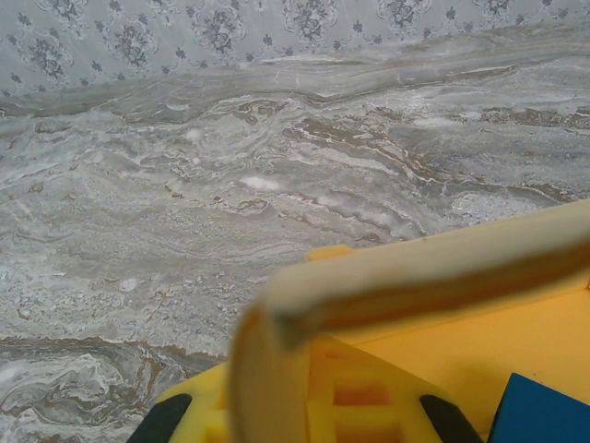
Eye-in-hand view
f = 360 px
The paper box at column 515, row 323 appears at a camera distance of 16.8 cm.
The distance between the lens and the blue cube at column 545, row 412 is 11.1 cm.
Between the spot at column 91, row 210 and the spot at column 363, row 239, the one more in the foreground is the spot at column 363, row 239.
